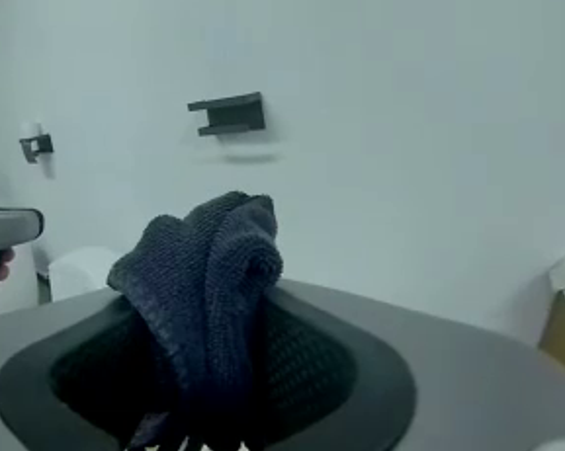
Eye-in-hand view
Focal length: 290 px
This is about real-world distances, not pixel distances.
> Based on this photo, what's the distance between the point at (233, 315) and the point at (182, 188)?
roughly 89.9 centimeters
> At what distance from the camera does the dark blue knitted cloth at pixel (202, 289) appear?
roughly 9.3 centimeters
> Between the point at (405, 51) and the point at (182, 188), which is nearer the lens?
the point at (405, 51)
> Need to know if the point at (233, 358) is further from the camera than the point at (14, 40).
no
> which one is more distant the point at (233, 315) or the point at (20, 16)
the point at (20, 16)
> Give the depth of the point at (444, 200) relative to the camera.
roughly 67.3 centimeters
